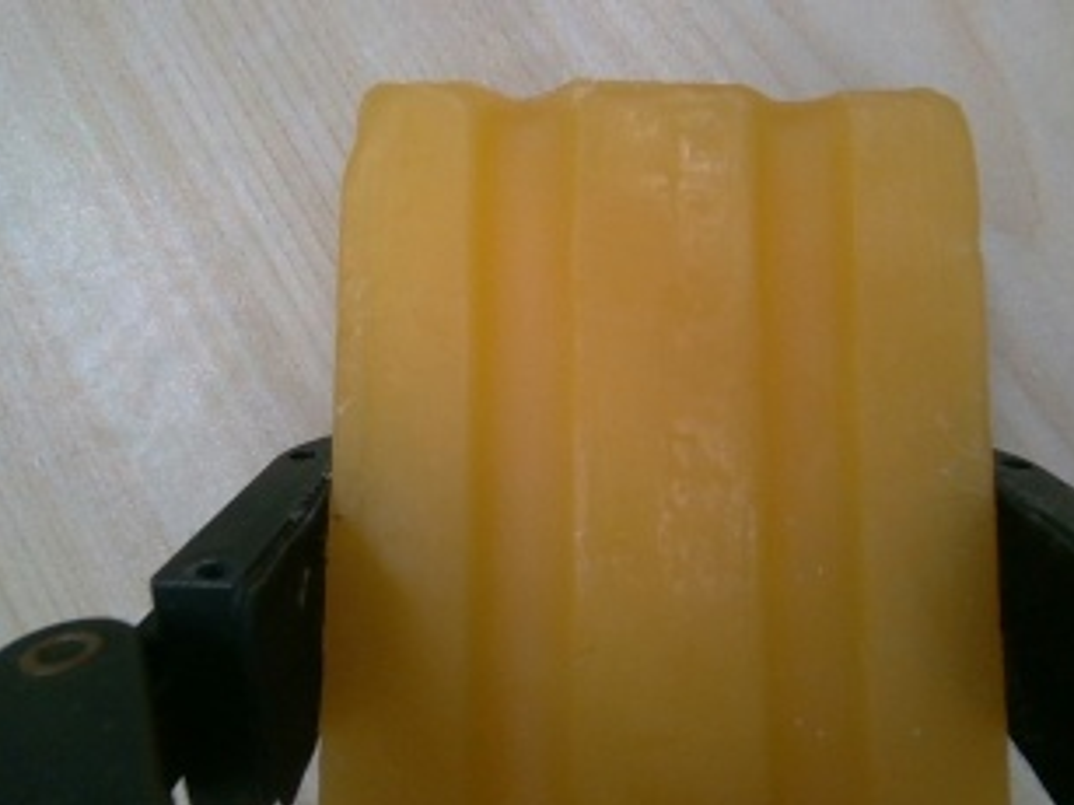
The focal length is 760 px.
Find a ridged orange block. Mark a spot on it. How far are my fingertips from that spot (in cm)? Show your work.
Where the fingertips would meet: at (629, 463), depth ≈ 11.2 cm
Ridged orange block: at (659, 638), depth ≈ 7.6 cm
Forward = object depth − fingertip depth = 7.6 − 11.2 = -3.6 cm
Right of the fingertips ≈ 0.0 cm
Down from the fingertips ≈ 1.5 cm
Total distance = √(forward² + right² + down²) = √((-3.6)² + 0.0² + 1.5²) = 3.9 cm
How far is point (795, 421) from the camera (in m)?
0.079
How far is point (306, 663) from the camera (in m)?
0.075
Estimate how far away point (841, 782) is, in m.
0.075
